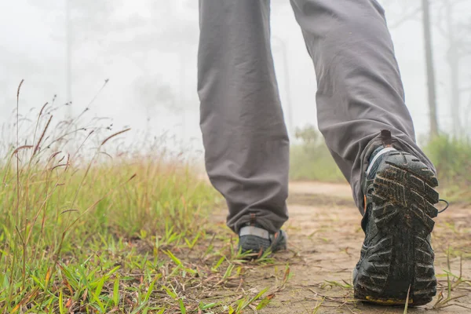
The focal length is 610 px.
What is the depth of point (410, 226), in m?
1.004
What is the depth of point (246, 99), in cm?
116.1
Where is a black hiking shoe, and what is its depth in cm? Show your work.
Pixel: (397, 231)
Opposite edges: (394, 304), (400, 151)
Span in pixels = sqrt((400 - 394)^2 + (304 - 151)^2) = 153 px
Physical span ≈ 25.0 cm
Distance = focal length * physical span / span in pixels = 610 * 25.0 / 153 = 99.7 cm
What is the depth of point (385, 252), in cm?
100.9
